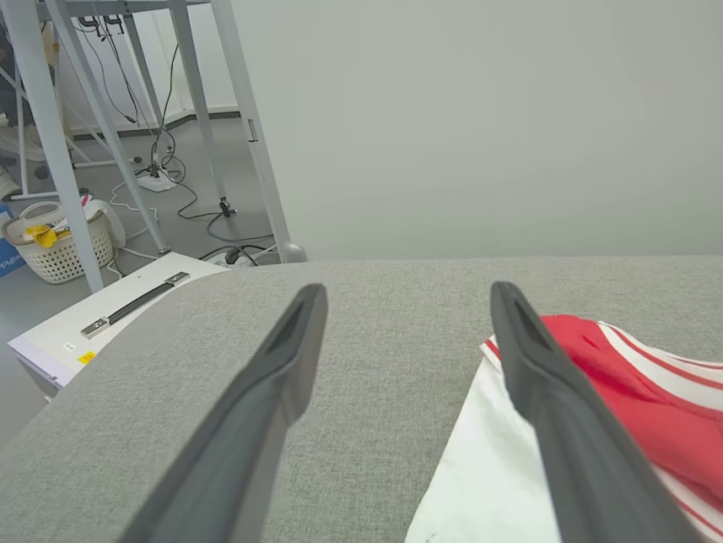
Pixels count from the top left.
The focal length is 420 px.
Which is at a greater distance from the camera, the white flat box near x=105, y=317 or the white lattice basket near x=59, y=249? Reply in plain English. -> Between the white flat box near x=105, y=317 and the white lattice basket near x=59, y=249, the one lying at greater depth is the white lattice basket.
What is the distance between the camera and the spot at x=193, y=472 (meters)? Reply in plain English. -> The distance between the lens and the spot at x=193, y=472 is 0.063 m.
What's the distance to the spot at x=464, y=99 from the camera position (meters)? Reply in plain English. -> From the viewpoint of this photo, the spot at x=464, y=99 is 0.511 m away.
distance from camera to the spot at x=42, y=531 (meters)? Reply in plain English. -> The depth of the spot at x=42, y=531 is 0.210 m.
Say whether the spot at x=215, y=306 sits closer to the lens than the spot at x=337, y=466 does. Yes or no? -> No.
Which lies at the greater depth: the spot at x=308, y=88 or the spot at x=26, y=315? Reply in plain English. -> Of the spot at x=308, y=88 and the spot at x=26, y=315, the camera is farther from the spot at x=26, y=315.
